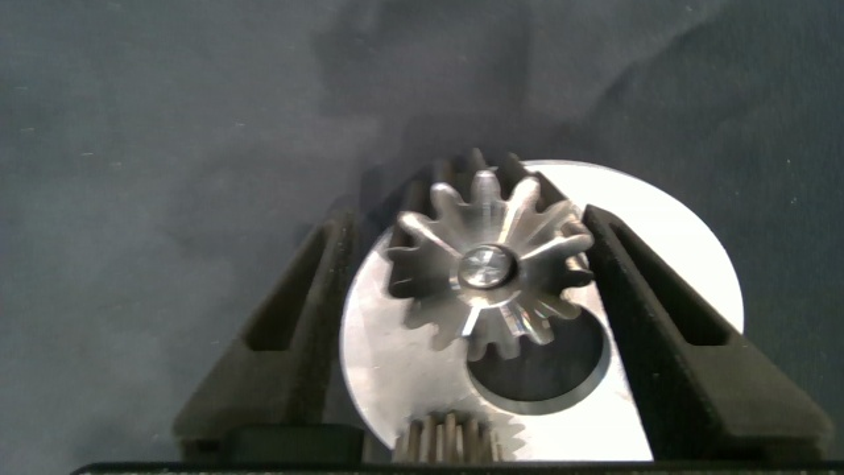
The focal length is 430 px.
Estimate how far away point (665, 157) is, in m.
0.128
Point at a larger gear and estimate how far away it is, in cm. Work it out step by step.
Location: (482, 269)
Opposite edges: (410, 286), (592, 240)
Size in pixels = √((592 - 410)² + (286 - 240)²) = 188 px
Physical size ≈ 4.5 cm
Depth = focal length · physical size / size in pixels = 430 · 4.5 / 188 = 10.3 cm
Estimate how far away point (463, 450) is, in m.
0.148
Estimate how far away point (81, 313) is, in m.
0.162
